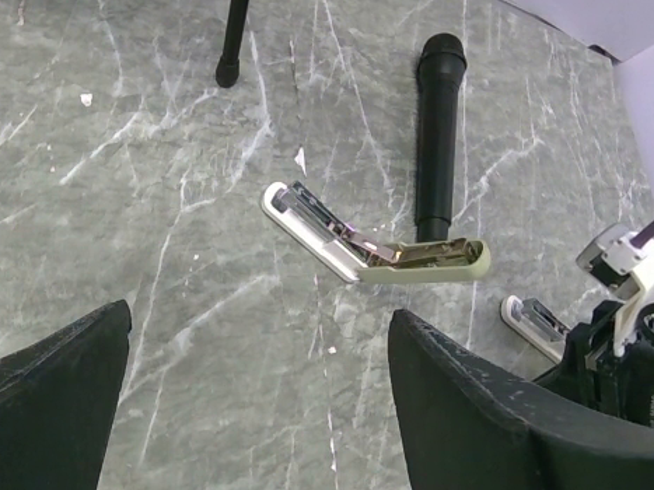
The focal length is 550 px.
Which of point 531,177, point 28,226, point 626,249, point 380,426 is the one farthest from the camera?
point 531,177

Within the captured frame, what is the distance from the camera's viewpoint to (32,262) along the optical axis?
0.321 metres

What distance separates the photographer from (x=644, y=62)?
0.892 m

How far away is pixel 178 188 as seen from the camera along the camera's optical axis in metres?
0.393

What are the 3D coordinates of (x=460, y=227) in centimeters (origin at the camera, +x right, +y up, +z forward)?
(13.1, 1.7, 55.8)

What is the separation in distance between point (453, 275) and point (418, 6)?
1.263 ft

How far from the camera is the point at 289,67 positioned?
1.619ft

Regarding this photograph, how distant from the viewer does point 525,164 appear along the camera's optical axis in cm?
66.1

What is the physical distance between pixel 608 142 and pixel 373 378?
0.563m

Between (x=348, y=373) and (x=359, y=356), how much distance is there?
0.018 m

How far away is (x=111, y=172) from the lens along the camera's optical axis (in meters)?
0.368

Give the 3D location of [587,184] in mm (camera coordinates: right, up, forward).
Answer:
(331, 77, 727)

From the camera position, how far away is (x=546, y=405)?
0.281 feet

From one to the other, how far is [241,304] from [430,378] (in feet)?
0.976

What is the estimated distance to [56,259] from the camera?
12.97 inches

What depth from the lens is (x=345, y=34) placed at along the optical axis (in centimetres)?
55.2

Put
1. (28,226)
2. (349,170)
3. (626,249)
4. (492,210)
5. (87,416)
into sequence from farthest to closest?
(492,210)
(349,170)
(626,249)
(28,226)
(87,416)

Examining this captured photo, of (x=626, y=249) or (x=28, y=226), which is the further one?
(x=626, y=249)

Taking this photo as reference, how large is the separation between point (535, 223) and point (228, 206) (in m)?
0.379

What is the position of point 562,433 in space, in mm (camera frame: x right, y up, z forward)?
(29, -23, 69)

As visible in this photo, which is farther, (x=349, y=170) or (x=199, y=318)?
(x=349, y=170)

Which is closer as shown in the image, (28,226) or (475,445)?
(475,445)

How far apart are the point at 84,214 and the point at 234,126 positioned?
5.74 inches
